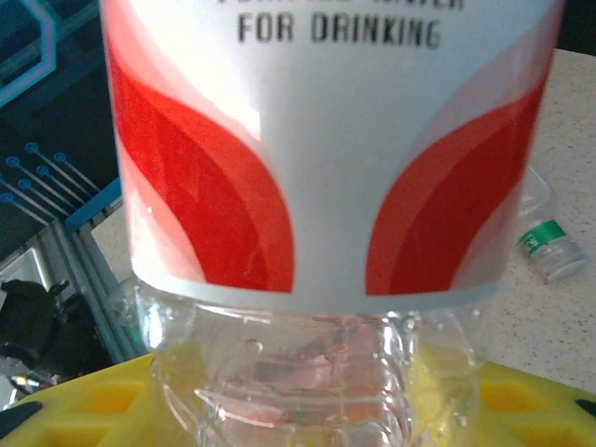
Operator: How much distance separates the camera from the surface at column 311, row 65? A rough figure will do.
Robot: Looks like 2 inches.
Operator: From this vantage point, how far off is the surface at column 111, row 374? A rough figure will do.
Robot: Around 3 inches.
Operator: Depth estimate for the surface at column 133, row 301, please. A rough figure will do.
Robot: It's 18 inches away.
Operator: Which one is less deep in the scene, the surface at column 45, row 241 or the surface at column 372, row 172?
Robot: The surface at column 372, row 172 is nearer.
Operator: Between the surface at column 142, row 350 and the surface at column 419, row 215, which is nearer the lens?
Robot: The surface at column 419, row 215, I think.
